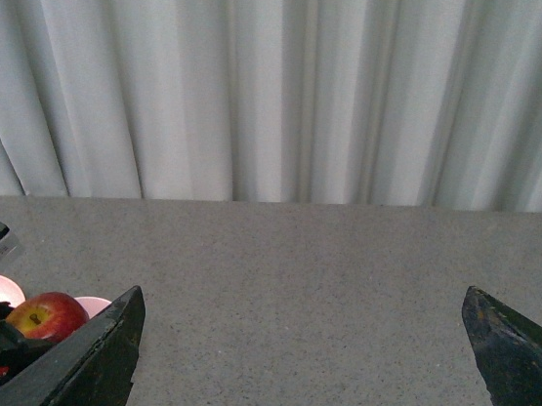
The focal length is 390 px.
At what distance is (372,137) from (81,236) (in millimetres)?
529

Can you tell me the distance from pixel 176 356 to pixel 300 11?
1.679 ft

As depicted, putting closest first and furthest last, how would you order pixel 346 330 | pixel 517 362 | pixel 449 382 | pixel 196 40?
pixel 517 362
pixel 449 382
pixel 346 330
pixel 196 40

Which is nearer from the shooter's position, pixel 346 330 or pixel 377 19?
pixel 346 330

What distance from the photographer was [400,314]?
48.5cm

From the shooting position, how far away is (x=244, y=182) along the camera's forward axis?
0.744m

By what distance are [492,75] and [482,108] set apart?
0.180ft

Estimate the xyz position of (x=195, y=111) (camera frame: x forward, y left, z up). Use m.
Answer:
(0.643, 0.124, 0.151)

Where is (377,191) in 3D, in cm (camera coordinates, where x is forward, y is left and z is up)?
(76.1, -20.7, 2.2)

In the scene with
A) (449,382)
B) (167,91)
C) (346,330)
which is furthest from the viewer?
(167,91)

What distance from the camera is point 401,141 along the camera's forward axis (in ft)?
2.272

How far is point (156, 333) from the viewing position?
45.6 centimetres

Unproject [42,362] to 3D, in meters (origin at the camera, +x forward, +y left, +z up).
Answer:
(0.070, 0.042, -0.029)

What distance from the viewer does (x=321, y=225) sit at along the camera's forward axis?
66.3cm

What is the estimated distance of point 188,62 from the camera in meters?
0.601

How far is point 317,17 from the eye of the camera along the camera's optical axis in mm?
604

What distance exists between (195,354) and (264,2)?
1.604ft

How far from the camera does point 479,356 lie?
9.3 cm

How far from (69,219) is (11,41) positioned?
0.961 feet

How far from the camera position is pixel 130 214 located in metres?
0.690

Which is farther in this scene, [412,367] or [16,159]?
[16,159]

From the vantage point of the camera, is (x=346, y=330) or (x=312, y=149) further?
(x=312, y=149)
